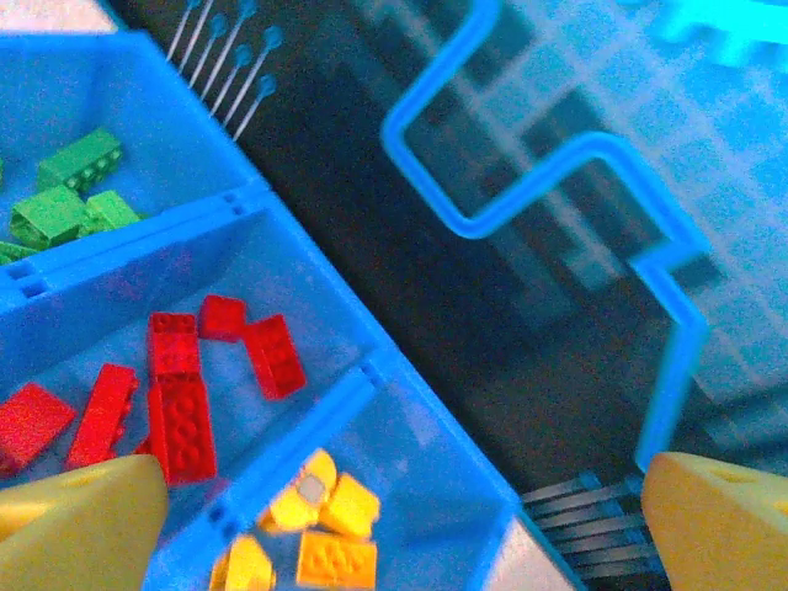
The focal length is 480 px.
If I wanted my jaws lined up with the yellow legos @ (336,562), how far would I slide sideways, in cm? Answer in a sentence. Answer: Measured sideways from the fingers, the position of the yellow legos @ (336,562) is 4.5 cm left.
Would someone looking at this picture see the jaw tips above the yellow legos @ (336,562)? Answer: Yes.
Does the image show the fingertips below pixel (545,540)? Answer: No.
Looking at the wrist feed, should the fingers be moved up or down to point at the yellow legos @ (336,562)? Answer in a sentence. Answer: Seen from the hand camera, aiming at the yellow legos @ (336,562) calls for a shift down.
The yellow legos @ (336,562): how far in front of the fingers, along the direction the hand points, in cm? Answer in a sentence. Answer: Measured along the approach axis, the fingertips are short of the yellow legos @ (336,562) by 15.9 cm.
